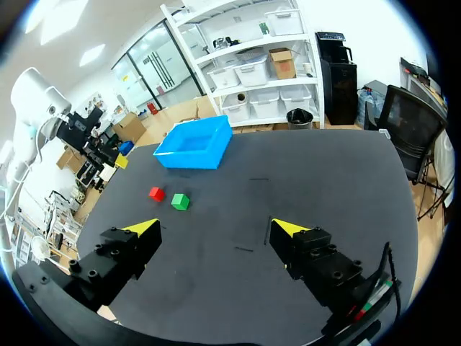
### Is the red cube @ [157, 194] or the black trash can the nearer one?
the red cube

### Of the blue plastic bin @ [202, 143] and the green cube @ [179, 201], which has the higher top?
the blue plastic bin

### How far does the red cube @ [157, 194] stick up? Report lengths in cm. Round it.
3 cm

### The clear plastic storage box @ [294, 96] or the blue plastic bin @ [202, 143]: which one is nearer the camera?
the blue plastic bin

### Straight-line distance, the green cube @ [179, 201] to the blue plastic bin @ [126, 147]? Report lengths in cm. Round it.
312 cm

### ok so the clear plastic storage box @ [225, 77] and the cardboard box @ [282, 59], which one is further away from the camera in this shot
the clear plastic storage box

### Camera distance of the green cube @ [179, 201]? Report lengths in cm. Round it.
35 cm

